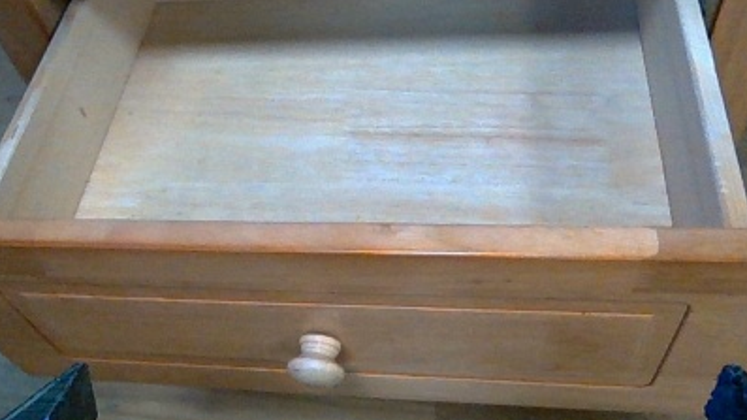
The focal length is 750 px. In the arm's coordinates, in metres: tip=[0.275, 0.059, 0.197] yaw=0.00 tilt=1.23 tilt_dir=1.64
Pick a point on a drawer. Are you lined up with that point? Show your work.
Drawer: pixel (345, 242)
Going straight down, the gripper lands: below the image
Gap right in the image ~ -0.025 m
Gap up in the image ~ 0.127 m
Image right, in the arm's axes = (cos(yaw), sin(yaw)) = (cos(0.00), sin(0.00)) = (1.000, 0.000)
Image up, in the arm's axes = (-sin(yaw), cos(yaw)) = (0.000, 1.000)
Move = gap right * image right + gap up * image up = -0.025 * (1.000, 0.000) + 0.127 * (0.000, 1.000) = (-0.025, 0.127) m
Target = tip + move = (0.275, 0.059) + (-0.025, 0.127) = (0.250, 0.186) m
Distance to move = sqrt((-0.025)**2 + 0.127**2) = 0.129 m
Lined up (within 0.02 m)? 0.129 >= 0.02, so no
